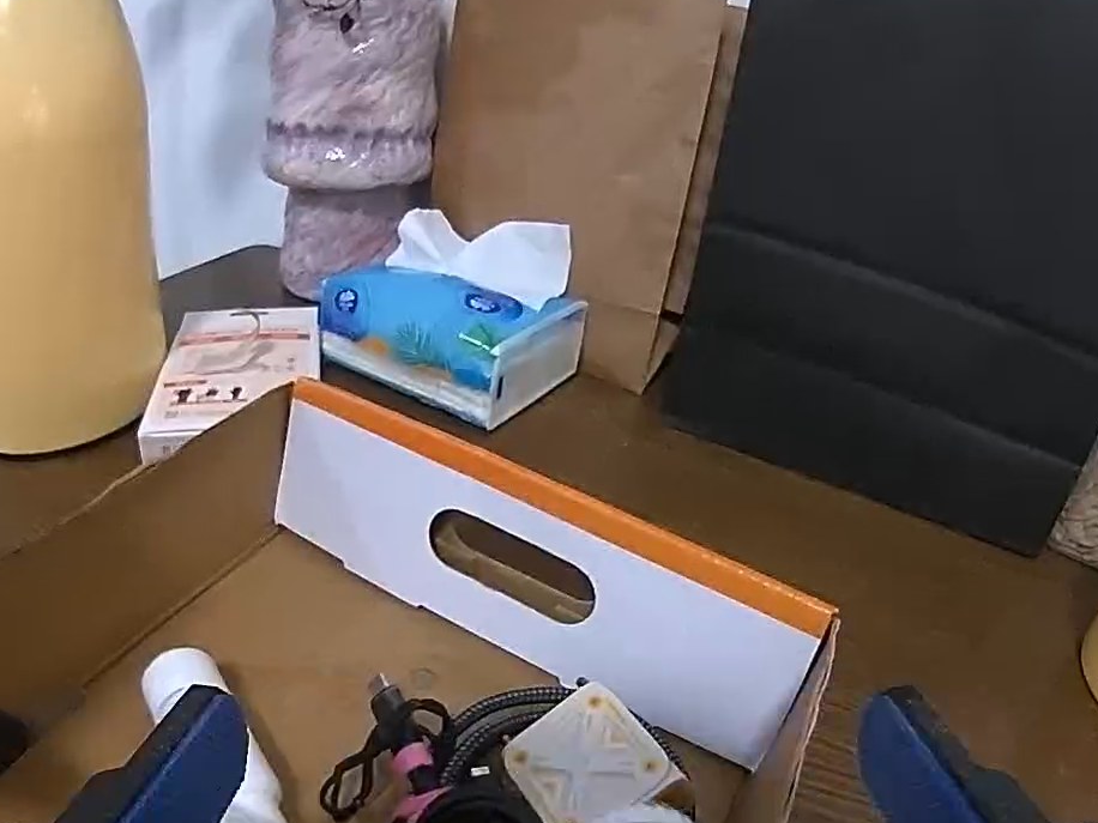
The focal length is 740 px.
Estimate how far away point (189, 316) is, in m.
0.43
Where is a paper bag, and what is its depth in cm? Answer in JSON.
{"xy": [575, 95], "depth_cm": 42.1}
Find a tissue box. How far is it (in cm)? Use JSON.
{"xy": [476, 355], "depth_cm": 38.4}
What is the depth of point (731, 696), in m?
0.23
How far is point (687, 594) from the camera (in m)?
0.23
